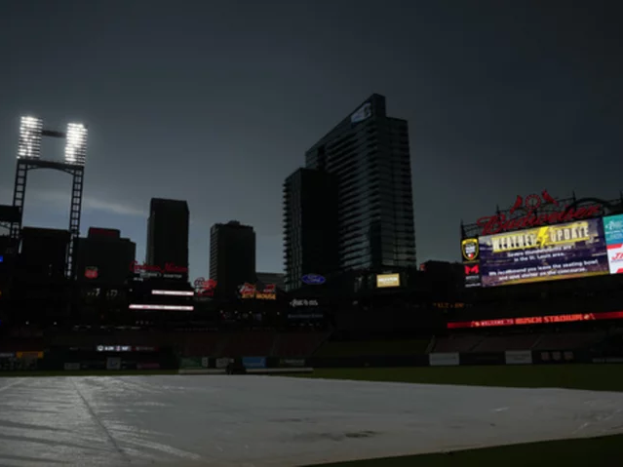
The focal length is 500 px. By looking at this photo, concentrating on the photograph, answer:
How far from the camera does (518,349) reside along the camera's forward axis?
6343cm

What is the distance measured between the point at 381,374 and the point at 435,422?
3092 centimetres

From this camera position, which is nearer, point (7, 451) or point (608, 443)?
point (7, 451)

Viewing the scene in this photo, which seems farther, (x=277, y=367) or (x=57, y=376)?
(x=277, y=367)

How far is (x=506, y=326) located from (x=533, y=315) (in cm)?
464

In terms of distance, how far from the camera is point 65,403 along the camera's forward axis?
14.2 m

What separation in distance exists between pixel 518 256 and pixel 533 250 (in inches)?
84.2

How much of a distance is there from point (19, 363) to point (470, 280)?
5963 cm

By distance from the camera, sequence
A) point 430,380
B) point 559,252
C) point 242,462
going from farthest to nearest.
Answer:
1. point 559,252
2. point 430,380
3. point 242,462

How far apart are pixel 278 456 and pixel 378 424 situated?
11.6 ft

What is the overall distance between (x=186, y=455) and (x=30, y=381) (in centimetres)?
2852

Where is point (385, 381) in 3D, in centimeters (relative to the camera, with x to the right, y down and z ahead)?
(419, 840, 2874)

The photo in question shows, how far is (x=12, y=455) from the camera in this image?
6.59 m

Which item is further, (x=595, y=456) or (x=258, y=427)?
(x=258, y=427)

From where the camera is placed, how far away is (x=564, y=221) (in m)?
61.5

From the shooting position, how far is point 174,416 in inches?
434

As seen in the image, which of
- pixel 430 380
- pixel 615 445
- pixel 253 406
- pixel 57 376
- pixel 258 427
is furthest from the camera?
pixel 57 376

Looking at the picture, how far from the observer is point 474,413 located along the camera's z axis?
37.5 ft

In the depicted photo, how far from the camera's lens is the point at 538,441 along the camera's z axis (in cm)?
823

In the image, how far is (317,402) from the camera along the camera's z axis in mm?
14985

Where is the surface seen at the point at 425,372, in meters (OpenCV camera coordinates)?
(9.43, 11.54, 42.02)

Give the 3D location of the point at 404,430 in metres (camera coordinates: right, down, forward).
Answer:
(1.65, 3.51, 9.03)

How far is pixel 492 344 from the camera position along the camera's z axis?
67.0m
